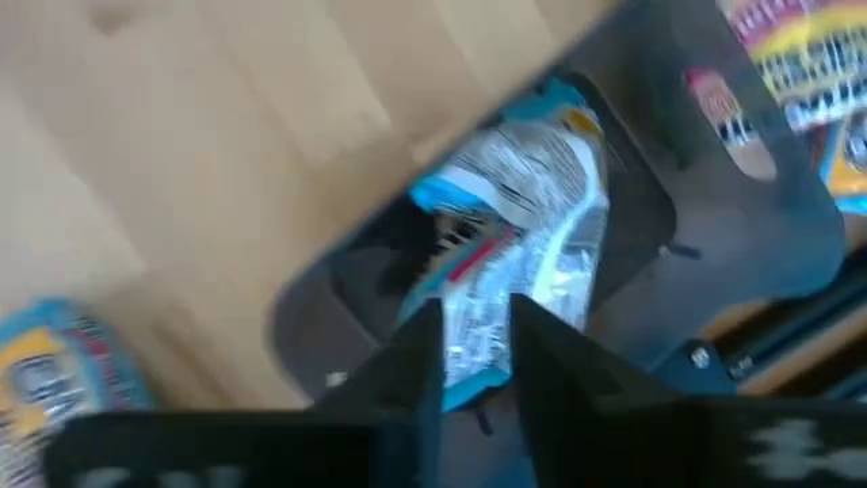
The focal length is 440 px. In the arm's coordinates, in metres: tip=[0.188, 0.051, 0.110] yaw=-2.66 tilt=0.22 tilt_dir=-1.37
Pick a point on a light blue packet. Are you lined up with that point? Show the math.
Light blue packet: at (522, 244)
Spot straight below the gripper: (439, 243)
Error right in the image ~ 0.024 m
Error up in the image ~ 0.011 m
Image right, in the arm's axes = (cos(yaw), sin(yaw)) = (cos(-2.66), sin(-2.66)) = (-0.886, -0.463)
Image up, in the arm's axes = (-sin(yaw), cos(yaw)) = (0.463, -0.886)
Move = error right * image right + error up * image up = 0.024 * (-0.886, -0.463) + 0.011 * (0.463, -0.886) = (-0.016, -0.021) m
New position = tip + move = (0.188, 0.051) + (-0.016, -0.021) = (0.172, 0.030) m
Length of the move = sqrt((-0.016)**2 + (-0.021)**2) = 0.026 m
Lined up (within 0.02 m)? 0.026 >= 0.02, so no
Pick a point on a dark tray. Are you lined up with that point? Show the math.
Dark tray: at (733, 232)
Spot straight below the gripper: (439, 243)
Error right in the image ~ 0.170 m
Error up in the image ~ 0.004 m
Image right, in the arm's axes = (cos(yaw), sin(yaw)) = (cos(-2.66), sin(-2.66)) = (-0.886, -0.463)
Image up, in the arm's axes = (-sin(yaw), cos(yaw)) = (0.463, -0.886)
Move = error right * image right + error up * image up = 0.170 * (-0.886, -0.463) + 0.004 * (0.463, -0.886) = (-0.149, -0.082) m
New position = tip + move = (0.188, 0.051) + (-0.149, -0.082) = (0.039, -0.031) m
Length of the move = sqrt((-0.149)**2 + (-0.082)**2) = 0.170 m
Lined up (within 0.02 m)? 0.170 >= 0.02, so no
